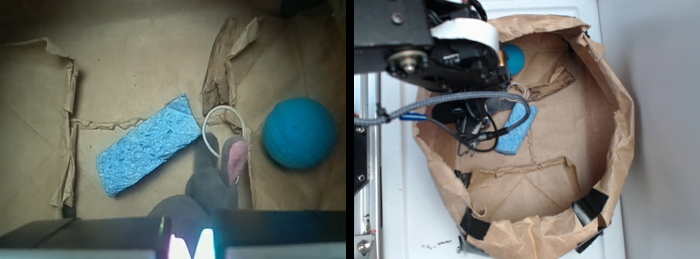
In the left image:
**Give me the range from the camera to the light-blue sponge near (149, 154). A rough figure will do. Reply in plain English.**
The light-blue sponge near (149, 154) is at a depth of 15 centimetres.

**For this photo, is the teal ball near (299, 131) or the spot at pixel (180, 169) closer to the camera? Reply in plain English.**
Checking the teal ball near (299, 131) against the spot at pixel (180, 169), the one with less depth is the teal ball near (299, 131).

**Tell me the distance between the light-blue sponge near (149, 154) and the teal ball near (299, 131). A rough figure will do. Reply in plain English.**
Measured in 3D, the distance from the light-blue sponge near (149, 154) to the teal ball near (299, 131) is 9 centimetres.

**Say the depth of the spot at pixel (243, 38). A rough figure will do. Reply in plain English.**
Along the camera's viewing axis, the spot at pixel (243, 38) is 16 centimetres out.

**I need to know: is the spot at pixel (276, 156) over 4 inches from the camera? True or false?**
True.

